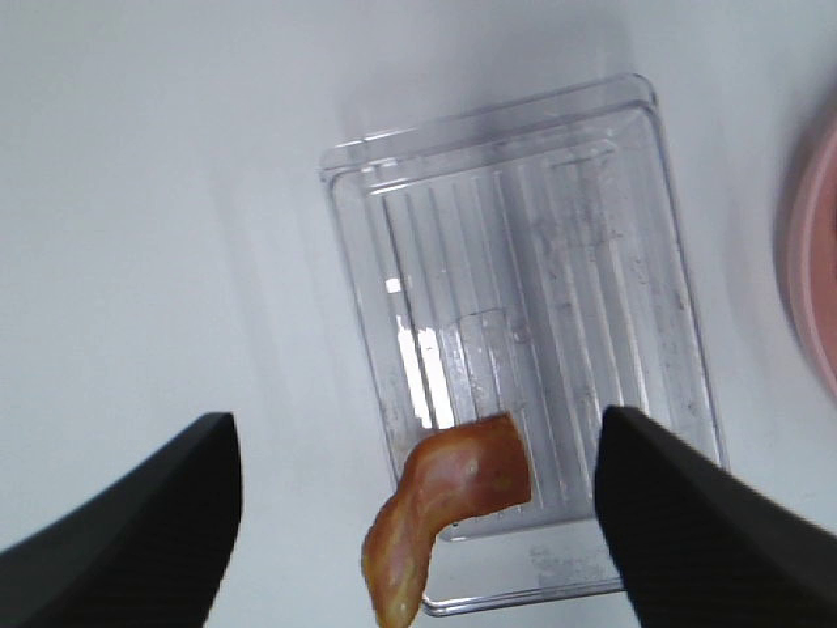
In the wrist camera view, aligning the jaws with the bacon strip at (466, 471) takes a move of 1.0 inches to the right and 4.6 inches down.
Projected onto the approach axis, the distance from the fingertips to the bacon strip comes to 6.0 inches.
